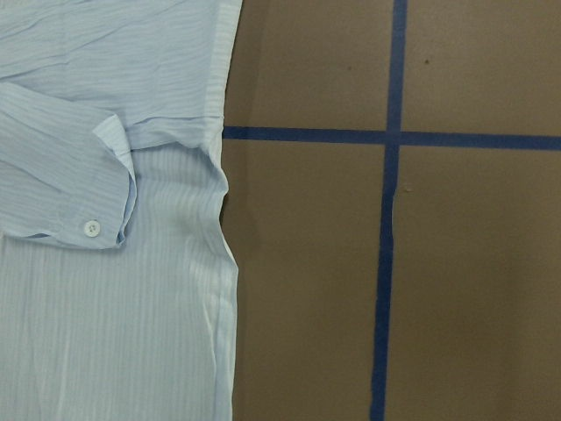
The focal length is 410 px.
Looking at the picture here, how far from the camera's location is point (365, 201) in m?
0.285

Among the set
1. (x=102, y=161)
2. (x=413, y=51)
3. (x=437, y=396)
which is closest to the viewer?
(x=437, y=396)

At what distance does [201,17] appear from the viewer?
31.2 cm

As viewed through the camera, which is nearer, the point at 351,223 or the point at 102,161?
the point at 351,223

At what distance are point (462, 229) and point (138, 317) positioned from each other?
0.238m

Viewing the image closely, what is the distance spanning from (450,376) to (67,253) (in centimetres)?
28.9

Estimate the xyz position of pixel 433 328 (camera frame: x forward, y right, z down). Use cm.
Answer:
(27.0, 10.1, 7.9)

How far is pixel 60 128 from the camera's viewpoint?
1.060 ft

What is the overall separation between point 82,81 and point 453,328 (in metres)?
0.335

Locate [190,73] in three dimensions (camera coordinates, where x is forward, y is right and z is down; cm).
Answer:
(30.7, -6.9, -10.3)

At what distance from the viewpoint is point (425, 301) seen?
0.272 meters

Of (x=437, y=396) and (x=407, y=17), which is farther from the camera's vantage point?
(x=407, y=17)

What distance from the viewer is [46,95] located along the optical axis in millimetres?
331

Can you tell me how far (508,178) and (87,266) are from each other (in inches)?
12.21

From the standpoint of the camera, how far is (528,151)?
0.272m

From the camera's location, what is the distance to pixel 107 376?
29.5 cm

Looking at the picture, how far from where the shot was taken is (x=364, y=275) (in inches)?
11.02

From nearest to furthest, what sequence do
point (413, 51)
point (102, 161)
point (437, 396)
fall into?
1. point (437, 396)
2. point (413, 51)
3. point (102, 161)

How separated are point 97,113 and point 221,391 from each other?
23.2 cm

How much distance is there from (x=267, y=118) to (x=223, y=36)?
70 millimetres

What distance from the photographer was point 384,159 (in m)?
0.286

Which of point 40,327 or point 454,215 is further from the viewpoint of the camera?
point 40,327

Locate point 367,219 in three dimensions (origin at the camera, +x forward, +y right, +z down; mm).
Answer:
(284, 60, 7)
